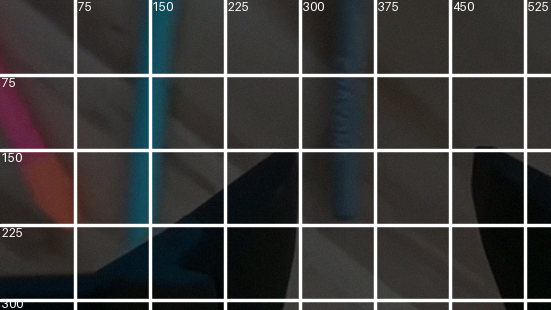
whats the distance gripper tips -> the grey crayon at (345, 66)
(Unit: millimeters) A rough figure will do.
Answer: 51 mm
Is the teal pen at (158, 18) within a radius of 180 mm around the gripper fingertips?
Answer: yep
